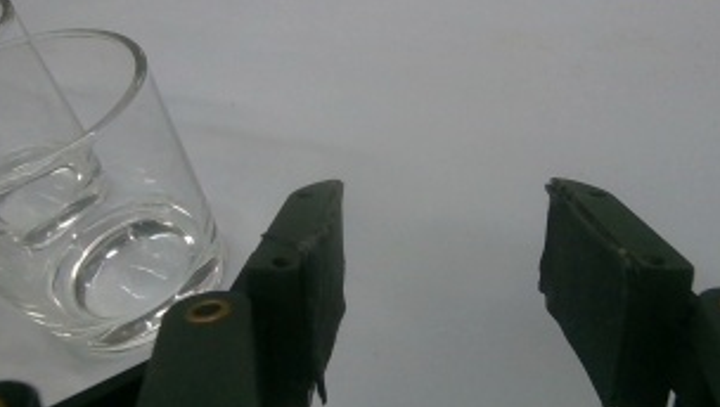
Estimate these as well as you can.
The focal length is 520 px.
### Camera-to-white sheet seen at [512, 79] range? Report lengths in cm. Tell me briefly.
About 25.7 centimeters from the camera.

### Point [268, 88] closer than 58 centimeters to the lens? True or false?
true

### camera to point [391, 112] distance pls
Report lengths in cm. Tell me briefly.
Roughly 25.1 centimeters from the viewpoint.

